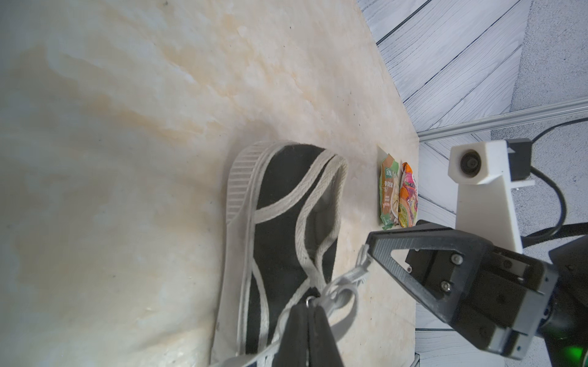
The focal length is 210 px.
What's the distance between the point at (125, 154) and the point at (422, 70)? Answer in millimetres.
The distance is about 638 mm.
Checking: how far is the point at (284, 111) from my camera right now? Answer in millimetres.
Roughly 219 mm.
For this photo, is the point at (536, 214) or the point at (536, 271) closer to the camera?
Should be the point at (536, 271).
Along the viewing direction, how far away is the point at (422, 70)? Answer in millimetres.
Estimated at 524 mm.
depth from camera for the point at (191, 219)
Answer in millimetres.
The point at (191, 219) sits about 144 mm away.
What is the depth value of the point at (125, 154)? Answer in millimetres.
The camera is 118 mm from the point at (125, 154).
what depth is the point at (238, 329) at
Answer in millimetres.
Its depth is about 121 mm.
